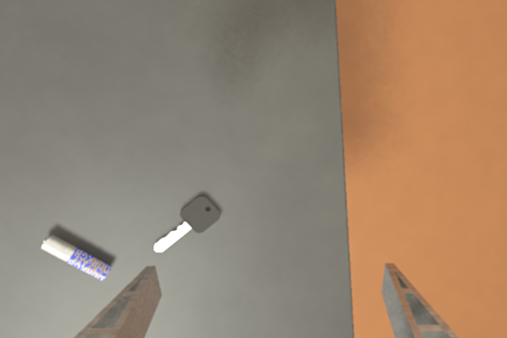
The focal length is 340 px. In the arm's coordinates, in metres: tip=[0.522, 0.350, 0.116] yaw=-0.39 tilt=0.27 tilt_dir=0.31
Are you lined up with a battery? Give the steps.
Battery: at (75, 257)
Where the gripper would land: (247, 194)
Offset right in the picture ≈ -0.116 m
Offset up in the picture ≈ -0.030 m
Picture right, in the arm's axes = (cos(yaw), sin(yaw)) = (cos(-0.39), sin(-0.39)) = (0.925, -0.380)
Picture up, in the arm's axes = (-sin(yaw), cos(yaw)) = (0.380, 0.925)
Move = offset right × picture right + offset up × picture up = -0.116 × (0.925, -0.380) + (-0.030) × (0.380, 0.925) = (-0.119, 0.016) m
Goal = tip + move = (0.522, 0.350) + (-0.119, 0.016) = (0.403, 0.366) m
Length of the move = √((-0.119)² + 0.016²) = 0.120 m
Lined up (within 0.02 m)? 0.120 ≥ 0.02, so no
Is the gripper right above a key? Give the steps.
Key: at (192, 220)
Where the gripper would land: (247, 194)
Offset right in the picture ≈ -0.040 m
Offset up in the picture ≈ -0.015 m
Picture right, in the arm's axes = (cos(yaw), sin(yaw)) = (cos(-0.39), sin(-0.39)) = (0.925, -0.380)
Picture up, in the arm's axes = (-sin(yaw), cos(yaw)) = (0.380, 0.925)
Move = offset right × picture right + offset up × picture up = -0.040 × (0.925, -0.380) + (-0.015) × (0.380, 0.925) = (-0.043, 0.001) m
Goal = tip + move = (0.522, 0.350) + (-0.043, 0.001) = (0.479, 0.351) m
Length of the move = √((-0.043)² + 0.001²) = 0.043 m
Lined up (within 0.02 m)? 0.043 ≥ 0.02, so no
